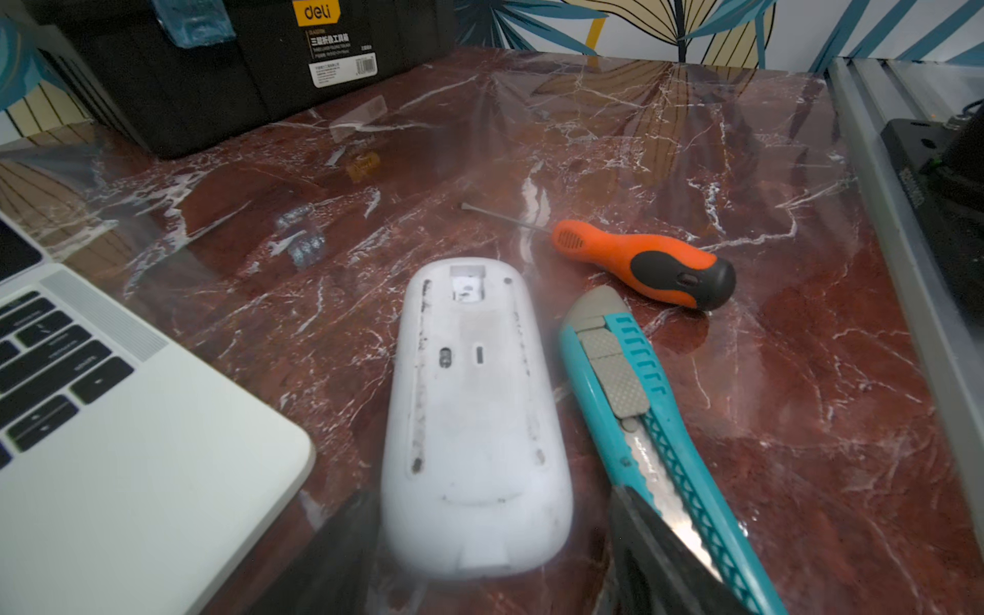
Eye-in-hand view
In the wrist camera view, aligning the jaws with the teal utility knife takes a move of 0.044 metres right and 0.011 metres up.
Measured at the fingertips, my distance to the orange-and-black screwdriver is 0.114 metres.
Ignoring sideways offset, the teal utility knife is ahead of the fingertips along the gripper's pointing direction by 0.032 metres.
